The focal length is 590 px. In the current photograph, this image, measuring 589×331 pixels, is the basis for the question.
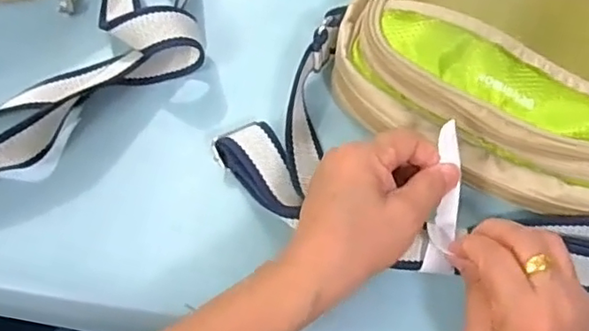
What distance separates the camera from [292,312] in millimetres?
302

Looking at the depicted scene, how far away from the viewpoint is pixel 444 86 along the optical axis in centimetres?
37.2

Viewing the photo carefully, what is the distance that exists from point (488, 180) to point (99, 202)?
0.841 ft

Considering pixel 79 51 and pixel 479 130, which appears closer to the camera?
pixel 479 130

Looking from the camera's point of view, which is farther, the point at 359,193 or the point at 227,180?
the point at 227,180

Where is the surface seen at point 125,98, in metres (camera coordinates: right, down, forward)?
(-0.122, -0.048, 0.427)

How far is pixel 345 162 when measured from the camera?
0.314 m

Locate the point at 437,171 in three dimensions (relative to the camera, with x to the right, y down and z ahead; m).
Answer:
(0.081, 0.003, 0.334)

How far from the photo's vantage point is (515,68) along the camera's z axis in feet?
1.207

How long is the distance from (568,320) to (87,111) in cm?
33.1

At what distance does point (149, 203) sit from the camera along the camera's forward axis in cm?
39.9

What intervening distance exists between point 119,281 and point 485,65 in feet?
0.877

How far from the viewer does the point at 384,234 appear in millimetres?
304

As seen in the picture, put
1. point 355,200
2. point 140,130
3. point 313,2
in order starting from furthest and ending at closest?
point 313,2
point 140,130
point 355,200

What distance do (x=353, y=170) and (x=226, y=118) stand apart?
0.474 feet

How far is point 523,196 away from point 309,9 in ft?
0.700

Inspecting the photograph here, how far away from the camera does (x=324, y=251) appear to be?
30.4cm

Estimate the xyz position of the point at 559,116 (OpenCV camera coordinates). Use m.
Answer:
(0.165, -0.031, 0.369)

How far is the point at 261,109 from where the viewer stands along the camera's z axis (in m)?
0.429

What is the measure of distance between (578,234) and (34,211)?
35.4 centimetres

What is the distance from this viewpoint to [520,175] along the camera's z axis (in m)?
0.376

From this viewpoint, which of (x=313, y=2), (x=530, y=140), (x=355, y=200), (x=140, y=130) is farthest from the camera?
(x=313, y=2)

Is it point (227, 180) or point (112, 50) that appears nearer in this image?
point (227, 180)
